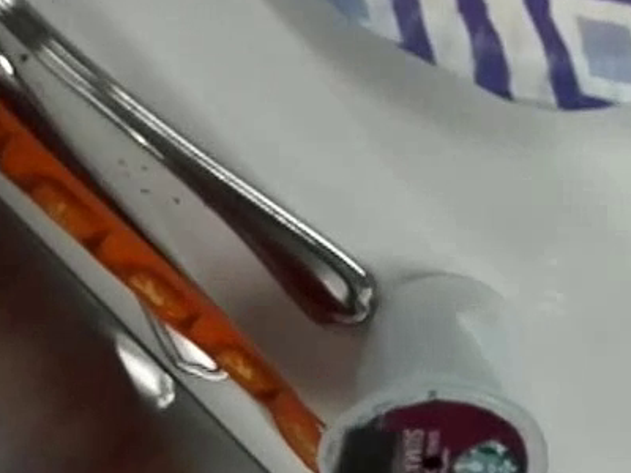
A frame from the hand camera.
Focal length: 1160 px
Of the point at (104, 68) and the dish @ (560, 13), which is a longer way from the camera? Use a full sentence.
Seen from the camera, of the point at (104, 68) and the dish @ (560, 13) the further one is the point at (104, 68).
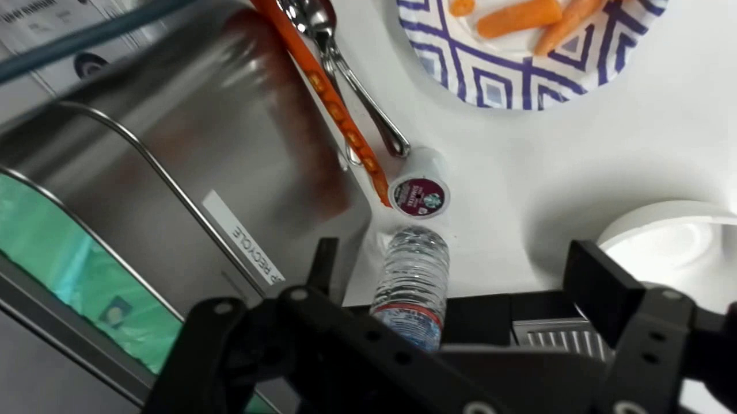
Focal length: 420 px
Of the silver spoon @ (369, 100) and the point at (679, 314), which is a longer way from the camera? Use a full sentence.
Seen from the camera, of the silver spoon @ (369, 100) and the point at (679, 314) the further one is the silver spoon @ (369, 100).
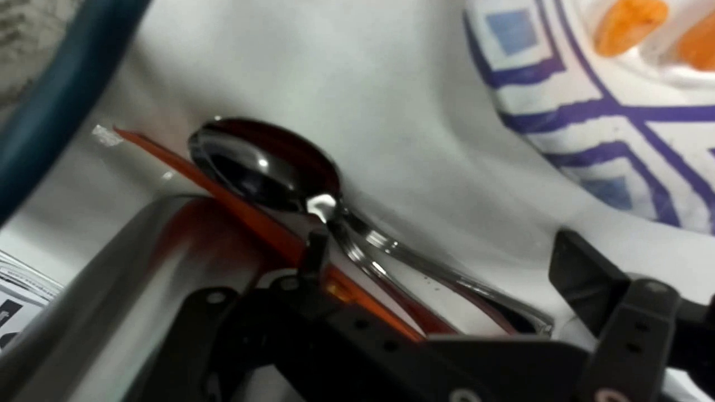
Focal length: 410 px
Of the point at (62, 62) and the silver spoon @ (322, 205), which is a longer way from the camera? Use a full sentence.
Seen from the camera, of the point at (62, 62) and the silver spoon @ (322, 205) the further one is the silver spoon @ (322, 205).
